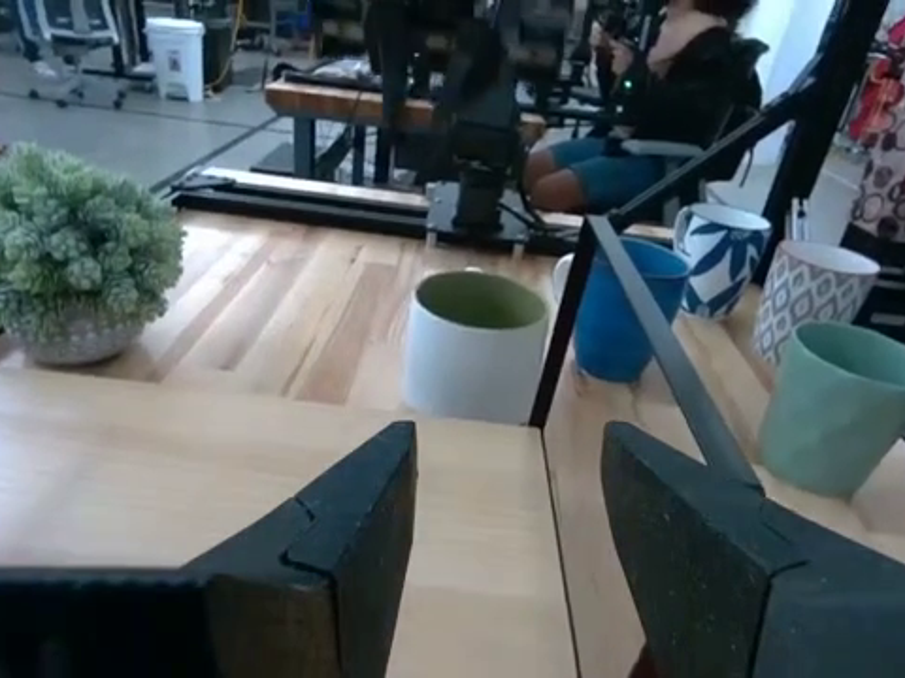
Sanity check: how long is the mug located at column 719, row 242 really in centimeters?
11.3
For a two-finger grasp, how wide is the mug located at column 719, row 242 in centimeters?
8.0
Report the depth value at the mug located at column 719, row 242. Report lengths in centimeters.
60.5
